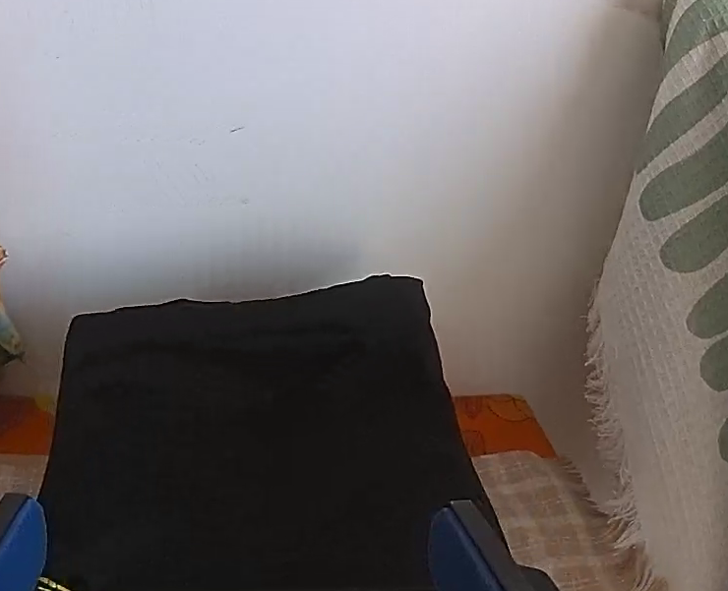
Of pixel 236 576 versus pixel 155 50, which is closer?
pixel 236 576

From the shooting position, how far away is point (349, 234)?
46.9 cm

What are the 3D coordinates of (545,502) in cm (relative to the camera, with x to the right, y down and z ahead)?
(15.0, 15.8, 44.8)

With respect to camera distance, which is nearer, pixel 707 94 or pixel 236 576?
pixel 236 576

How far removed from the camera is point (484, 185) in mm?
473

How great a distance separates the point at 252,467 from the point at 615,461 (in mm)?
285

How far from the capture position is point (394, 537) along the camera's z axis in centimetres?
26.3

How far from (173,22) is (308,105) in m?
0.111

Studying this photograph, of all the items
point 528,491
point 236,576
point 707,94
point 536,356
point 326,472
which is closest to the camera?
point 236,576

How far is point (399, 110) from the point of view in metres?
0.430

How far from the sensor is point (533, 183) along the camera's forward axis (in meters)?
0.480

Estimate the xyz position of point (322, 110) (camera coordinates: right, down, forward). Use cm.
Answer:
(-2.6, -13.2, 41.9)

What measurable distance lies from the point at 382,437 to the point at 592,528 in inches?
9.19

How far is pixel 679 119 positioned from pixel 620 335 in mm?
166

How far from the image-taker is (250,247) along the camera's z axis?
456 millimetres

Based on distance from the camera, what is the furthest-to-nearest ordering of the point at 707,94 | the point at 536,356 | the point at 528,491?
the point at 536,356 > the point at 528,491 > the point at 707,94

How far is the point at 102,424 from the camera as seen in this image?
0.294 metres

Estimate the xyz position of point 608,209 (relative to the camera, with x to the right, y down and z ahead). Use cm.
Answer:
(22.1, -7.7, 50.7)

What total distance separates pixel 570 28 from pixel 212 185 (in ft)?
0.999

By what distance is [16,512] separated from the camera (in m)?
0.086

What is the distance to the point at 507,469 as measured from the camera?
1.568 ft

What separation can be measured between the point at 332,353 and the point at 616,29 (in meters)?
0.347
